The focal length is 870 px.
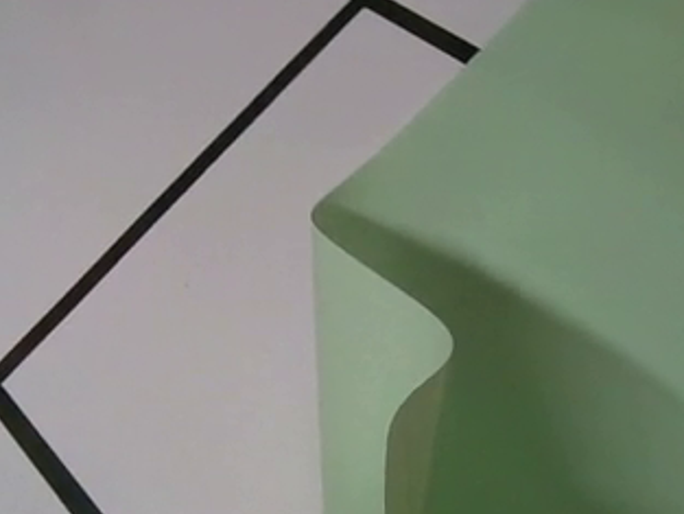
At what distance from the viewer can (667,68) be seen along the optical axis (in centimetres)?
13.8

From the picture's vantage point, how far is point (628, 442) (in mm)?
114

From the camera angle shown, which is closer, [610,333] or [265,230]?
[610,333]

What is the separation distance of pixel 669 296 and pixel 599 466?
27 millimetres

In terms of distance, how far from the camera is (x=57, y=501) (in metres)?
0.14

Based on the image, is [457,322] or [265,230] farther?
[265,230]

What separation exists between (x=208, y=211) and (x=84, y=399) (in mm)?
39

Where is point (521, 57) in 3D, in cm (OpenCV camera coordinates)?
(3.1, -3.4, 14.9)

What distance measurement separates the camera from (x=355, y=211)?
0.15m

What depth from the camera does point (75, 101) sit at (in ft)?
0.59

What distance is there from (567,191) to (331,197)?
0.131ft

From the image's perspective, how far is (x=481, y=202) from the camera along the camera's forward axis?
0.455ft

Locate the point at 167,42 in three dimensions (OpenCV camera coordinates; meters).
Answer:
(-0.035, -0.043, 0.180)

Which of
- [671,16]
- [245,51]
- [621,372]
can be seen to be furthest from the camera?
[245,51]

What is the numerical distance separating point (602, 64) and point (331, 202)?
51 millimetres

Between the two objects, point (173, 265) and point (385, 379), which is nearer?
point (385, 379)

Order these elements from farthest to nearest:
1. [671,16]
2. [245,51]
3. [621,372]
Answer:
[245,51], [671,16], [621,372]

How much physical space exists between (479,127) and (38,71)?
100 millimetres

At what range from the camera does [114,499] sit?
0.449ft

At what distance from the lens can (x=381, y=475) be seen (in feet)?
0.41

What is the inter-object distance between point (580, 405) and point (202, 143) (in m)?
0.09

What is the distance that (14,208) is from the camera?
173mm

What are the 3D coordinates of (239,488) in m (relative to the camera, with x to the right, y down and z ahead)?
(-0.016, 0.035, 0.130)
